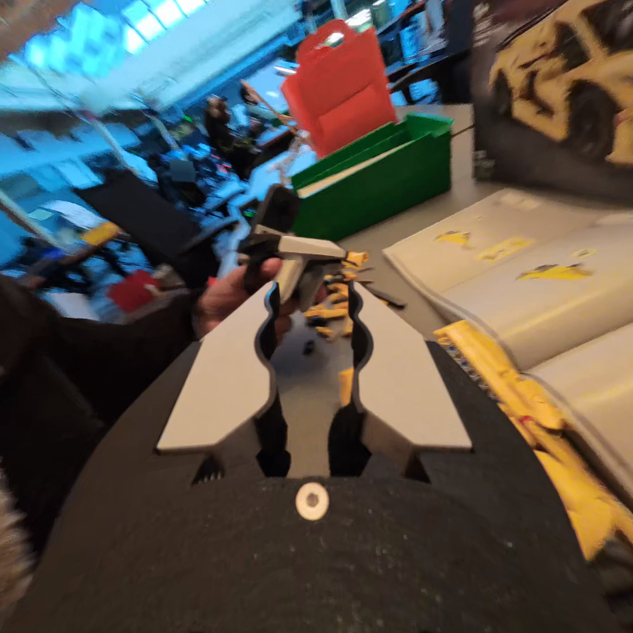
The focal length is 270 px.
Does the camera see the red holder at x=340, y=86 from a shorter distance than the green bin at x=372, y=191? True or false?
False.

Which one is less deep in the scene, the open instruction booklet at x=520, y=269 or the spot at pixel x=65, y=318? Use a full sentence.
Of the open instruction booklet at x=520, y=269 and the spot at pixel x=65, y=318, nearest the camera position is the open instruction booklet at x=520, y=269.

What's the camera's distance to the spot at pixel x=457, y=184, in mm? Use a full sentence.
The depth of the spot at pixel x=457, y=184 is 470 millimetres.

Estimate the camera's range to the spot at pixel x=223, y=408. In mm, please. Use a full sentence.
Measured from the camera, the spot at pixel x=223, y=408 is 71 millimetres away.

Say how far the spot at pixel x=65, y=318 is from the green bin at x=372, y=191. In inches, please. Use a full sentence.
The vector from the spot at pixel x=65, y=318 to the green bin at x=372, y=191 has a length of 18.4 inches.

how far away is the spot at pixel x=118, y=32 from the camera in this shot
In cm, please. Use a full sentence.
Seen from the camera, the spot at pixel x=118, y=32 lies at a depth of 450.1 centimetres.

